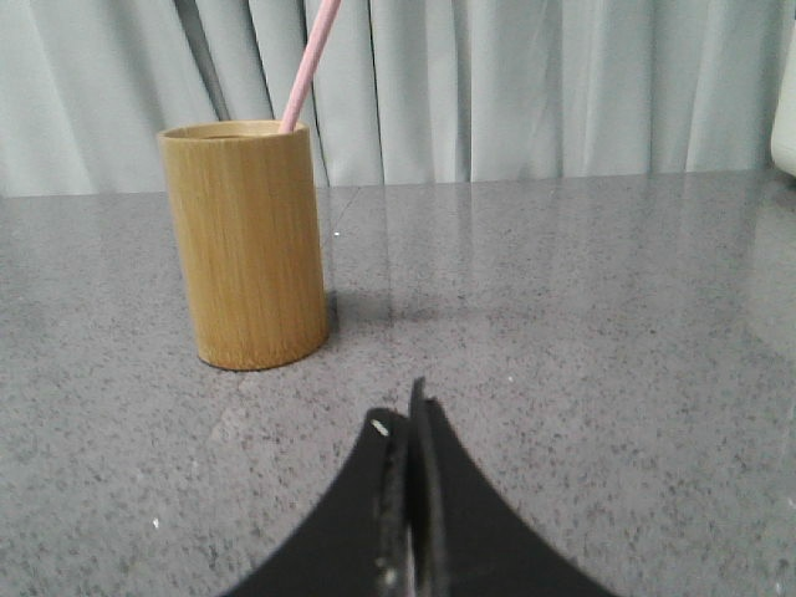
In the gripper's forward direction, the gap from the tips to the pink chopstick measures 23.0 centimetres.
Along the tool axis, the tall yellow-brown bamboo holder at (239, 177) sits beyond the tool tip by 21.1 centimetres.
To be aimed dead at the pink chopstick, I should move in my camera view up.
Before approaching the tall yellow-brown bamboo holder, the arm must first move 8.3 centimetres left and 1.3 centimetres up.
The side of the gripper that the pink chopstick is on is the left.
